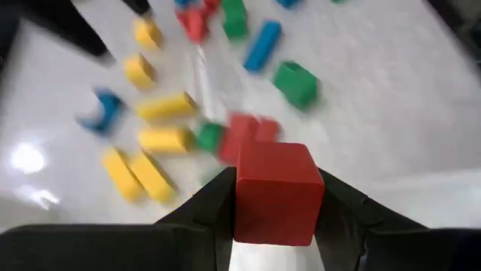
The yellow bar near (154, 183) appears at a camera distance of 0.286 m.
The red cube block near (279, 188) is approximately 0.030 m in width.
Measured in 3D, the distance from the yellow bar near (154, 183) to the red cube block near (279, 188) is 0.236 m.
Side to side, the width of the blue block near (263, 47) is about 0.025 m.
